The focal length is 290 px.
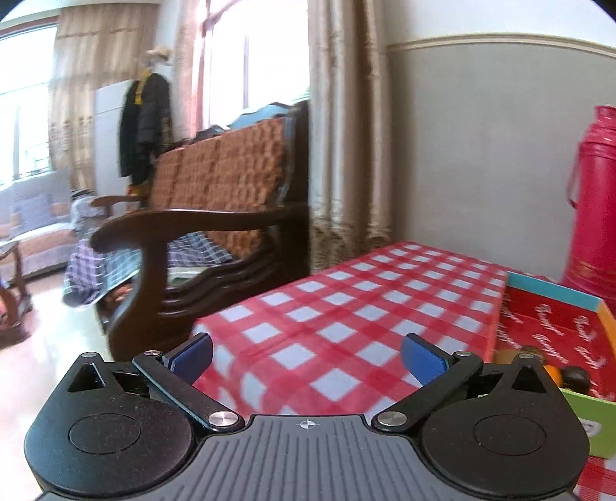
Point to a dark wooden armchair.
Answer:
[200,231]

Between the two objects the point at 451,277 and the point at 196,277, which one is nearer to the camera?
the point at 451,277

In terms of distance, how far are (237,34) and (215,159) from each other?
0.859m

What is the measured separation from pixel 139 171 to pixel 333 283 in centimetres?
200.7

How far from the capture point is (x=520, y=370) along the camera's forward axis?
0.072 metres

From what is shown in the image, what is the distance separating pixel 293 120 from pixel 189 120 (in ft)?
3.896

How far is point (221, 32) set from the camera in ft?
4.260

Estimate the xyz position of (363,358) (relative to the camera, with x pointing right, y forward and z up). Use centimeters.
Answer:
(5.4, 26.4, -8.9)

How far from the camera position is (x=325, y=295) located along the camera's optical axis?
394 mm

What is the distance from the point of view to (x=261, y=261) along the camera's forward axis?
80.1cm

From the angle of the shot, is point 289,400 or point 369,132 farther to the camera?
point 369,132

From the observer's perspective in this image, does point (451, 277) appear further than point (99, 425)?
Yes

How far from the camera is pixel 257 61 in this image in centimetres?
112.5

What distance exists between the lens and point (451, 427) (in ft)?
0.174

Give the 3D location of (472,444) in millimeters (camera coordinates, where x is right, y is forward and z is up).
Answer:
(36, 46, -38)

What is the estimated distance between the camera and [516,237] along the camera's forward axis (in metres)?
0.504

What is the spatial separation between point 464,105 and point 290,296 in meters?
0.574

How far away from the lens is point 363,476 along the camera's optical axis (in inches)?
1.70
